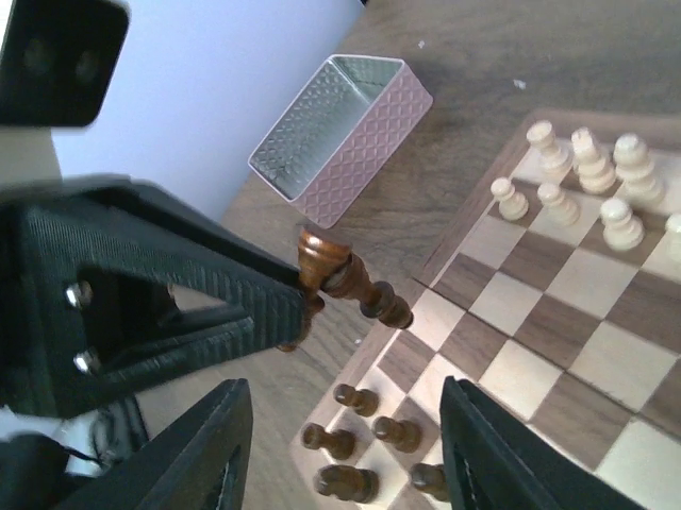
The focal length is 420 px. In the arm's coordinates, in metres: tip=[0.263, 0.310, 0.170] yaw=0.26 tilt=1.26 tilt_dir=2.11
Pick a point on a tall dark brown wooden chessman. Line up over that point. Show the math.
Tall dark brown wooden chessman: at (332, 270)
Where the gripper would land: (548, 497)
Offset right in the picture: about -0.007 m
Offset up in the picture: about 0.045 m
Picture right, in the arm's axes = (cos(yaw), sin(yaw)) = (cos(0.26), sin(0.26)) = (0.966, 0.257)
Picture up, in the arm's axes = (-sin(yaw), cos(yaw)) = (-0.257, 0.966)
Move = offset right * picture right + offset up * picture up = -0.007 * (0.966, 0.257) + 0.045 * (-0.257, 0.966) = (-0.018, 0.042) m
New position = tip + move = (0.263, 0.310) + (-0.018, 0.042) = (0.245, 0.352) m
Length of the move = sqrt((-0.018)^2 + 0.042^2) = 0.046 m
Lined up to begin with (within 0.02 m)? 0.046 >= 0.02, so no
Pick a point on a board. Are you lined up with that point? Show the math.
Board: at (561, 323)
Where the gripper would land: (548, 497)
Offset right in the picture: about 0.030 m
Offset up in the picture: about 0.071 m
Picture right, in the arm's axes = (cos(yaw), sin(yaw)) = (cos(0.26), sin(0.26)) = (0.966, 0.257)
Picture up, in the arm's axes = (-sin(yaw), cos(yaw)) = (-0.257, 0.966)
Move = offset right * picture right + offset up * picture up = 0.030 * (0.966, 0.257) + 0.071 * (-0.257, 0.966) = (0.011, 0.076) m
New position = tip + move = (0.263, 0.310) + (0.011, 0.076) = (0.274, 0.386) m
Length of the move = sqrt(0.011^2 + 0.076^2) = 0.077 m
Lined up (within 0.02 m)? 0.077 >= 0.02, so no
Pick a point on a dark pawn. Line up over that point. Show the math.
Dark pawn: at (346, 482)
Where the gripper would land: (548, 497)
Offset right in the picture: about -0.087 m
Offset up in the picture: about 0.014 m
Picture right, in the arm's axes = (cos(yaw), sin(yaw)) = (cos(0.26), sin(0.26)) = (0.966, 0.257)
Picture up, in the arm's axes = (-sin(yaw), cos(yaw)) = (-0.257, 0.966)
Move = offset right * picture right + offset up * picture up = -0.087 * (0.966, 0.257) + 0.014 * (-0.257, 0.966) = (-0.088, -0.009) m
New position = tip + move = (0.263, 0.310) + (-0.088, -0.009) = (0.175, 0.301) m
Length of the move = sqrt((-0.088)^2 + (-0.009)^2) = 0.088 m
Lined up to begin with (within 0.02 m)? 0.088 >= 0.02, so no
